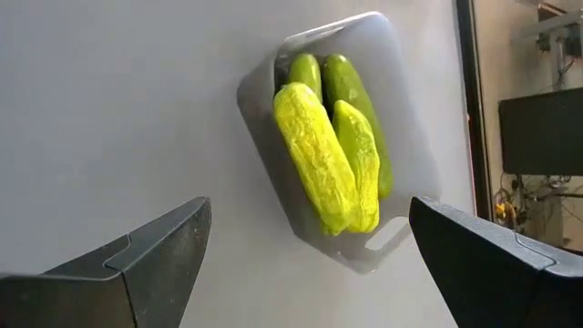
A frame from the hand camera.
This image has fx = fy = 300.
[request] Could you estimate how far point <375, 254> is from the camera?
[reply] 26 cm
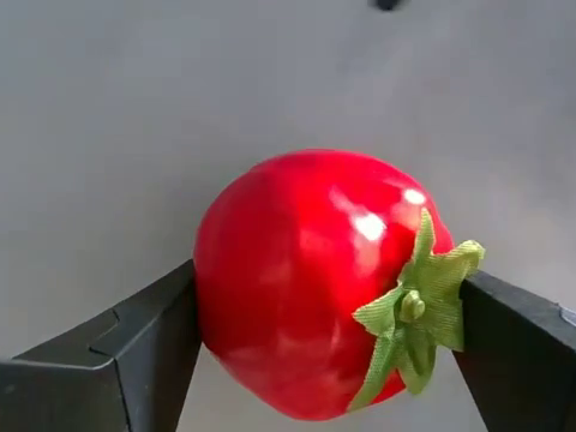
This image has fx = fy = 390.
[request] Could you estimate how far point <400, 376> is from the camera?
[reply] 9 cm
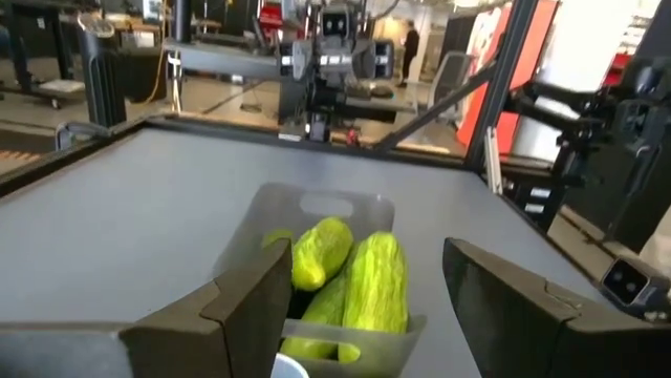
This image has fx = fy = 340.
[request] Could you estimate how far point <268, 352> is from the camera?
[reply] 8 cm
